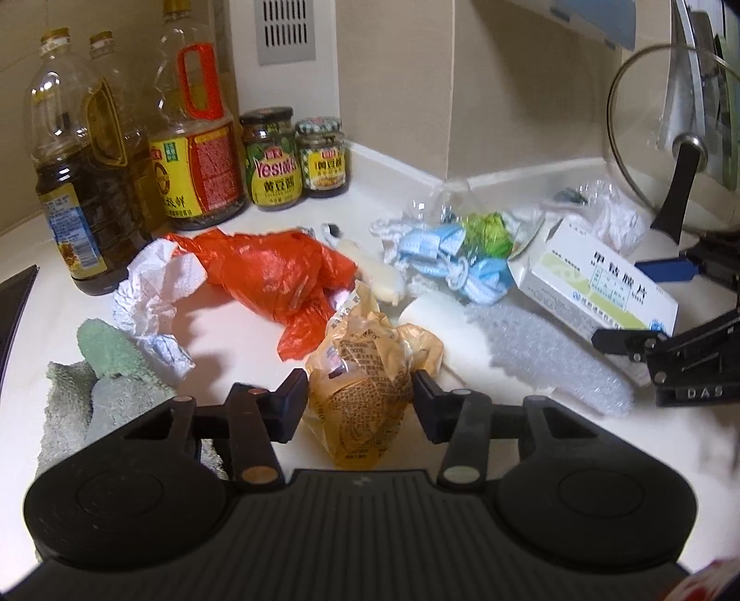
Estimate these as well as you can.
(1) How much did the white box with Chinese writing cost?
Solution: Can't tell from the photo
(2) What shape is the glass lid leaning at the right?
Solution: Round
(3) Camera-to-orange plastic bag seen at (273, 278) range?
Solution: About 22.1 centimetres from the camera.
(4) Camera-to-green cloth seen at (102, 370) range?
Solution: That's 15.3 centimetres.
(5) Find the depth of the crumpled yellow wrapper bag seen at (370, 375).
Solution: The camera is 13.5 centimetres from the crumpled yellow wrapper bag seen at (370, 375).
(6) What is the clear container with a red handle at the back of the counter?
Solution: It is a plastic bottle with a yellow and red label, partly filled with dark liquid.
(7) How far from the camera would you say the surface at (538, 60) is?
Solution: Around 29.3 centimetres.
